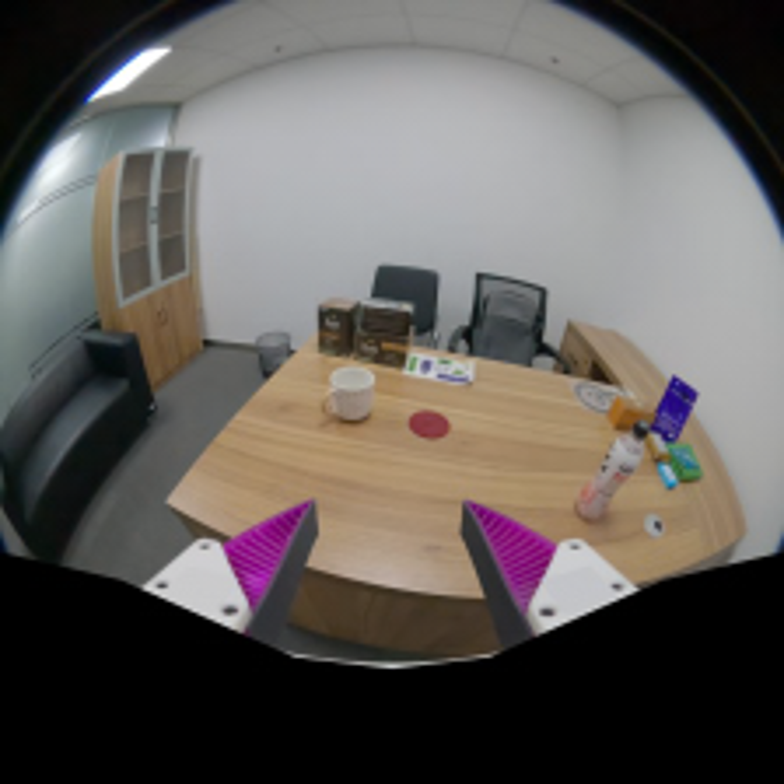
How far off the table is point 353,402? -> around 0.060 metres
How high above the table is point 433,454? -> around 0.000 metres
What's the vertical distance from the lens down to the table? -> around 0.416 metres
